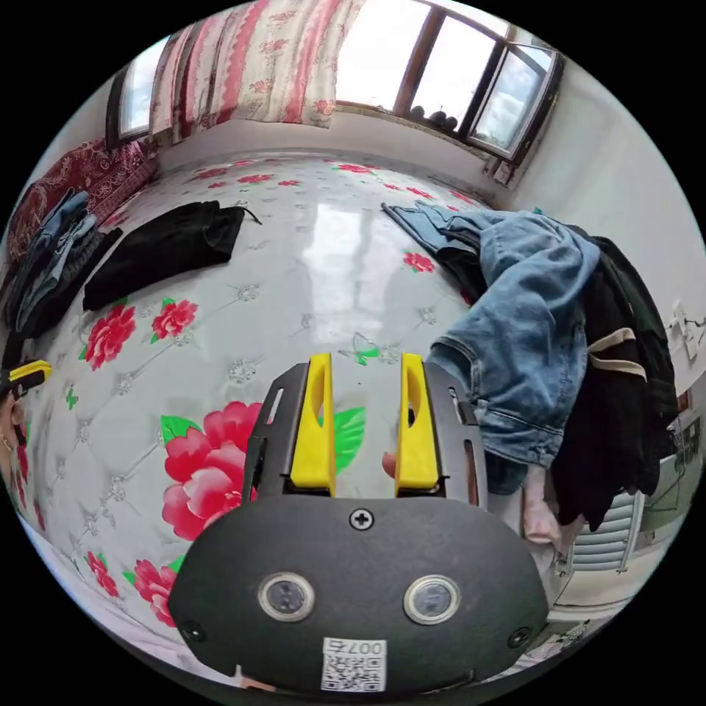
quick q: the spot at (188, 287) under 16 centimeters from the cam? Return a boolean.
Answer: False
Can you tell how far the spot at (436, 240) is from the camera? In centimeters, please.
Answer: Around 47.1 centimeters
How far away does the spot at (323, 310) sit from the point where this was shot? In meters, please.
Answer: Around 0.293 meters
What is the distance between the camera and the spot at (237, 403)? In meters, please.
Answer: Around 0.207 meters
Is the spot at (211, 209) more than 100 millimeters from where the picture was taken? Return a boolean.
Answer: True
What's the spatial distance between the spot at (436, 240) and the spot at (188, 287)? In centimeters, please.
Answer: Around 57.3 centimeters
